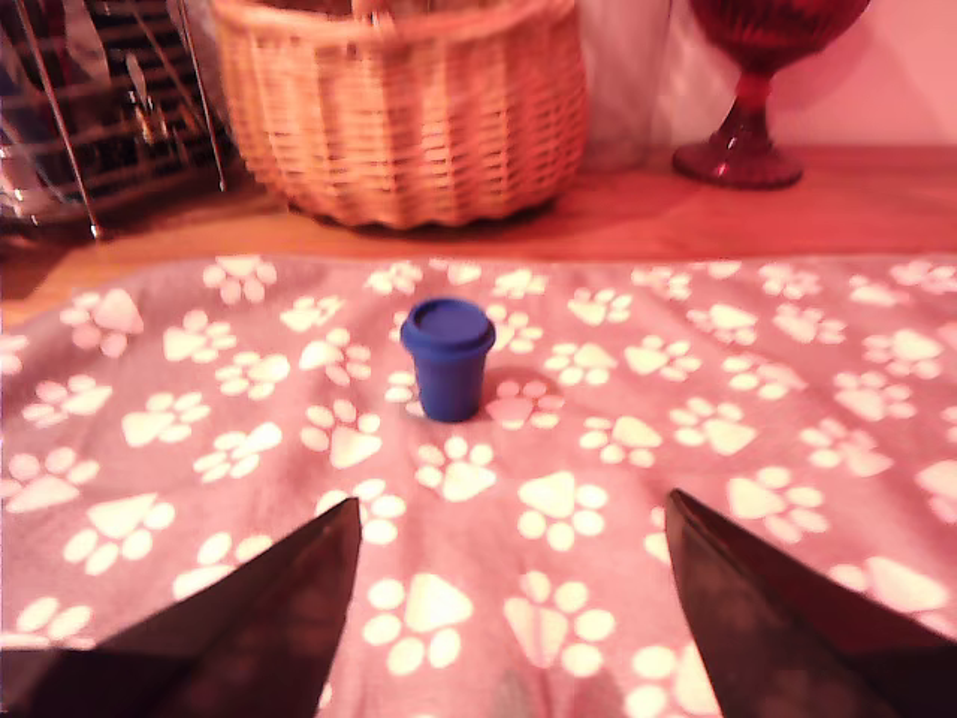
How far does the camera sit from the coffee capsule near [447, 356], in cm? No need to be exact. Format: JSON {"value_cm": 24}
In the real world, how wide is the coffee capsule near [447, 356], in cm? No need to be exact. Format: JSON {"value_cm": 3}
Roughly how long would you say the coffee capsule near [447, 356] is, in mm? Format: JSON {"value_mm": 49}
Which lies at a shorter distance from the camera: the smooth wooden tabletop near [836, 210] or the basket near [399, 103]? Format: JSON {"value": "basket"}
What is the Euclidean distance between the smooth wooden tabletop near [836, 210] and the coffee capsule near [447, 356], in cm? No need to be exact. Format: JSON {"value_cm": 33}
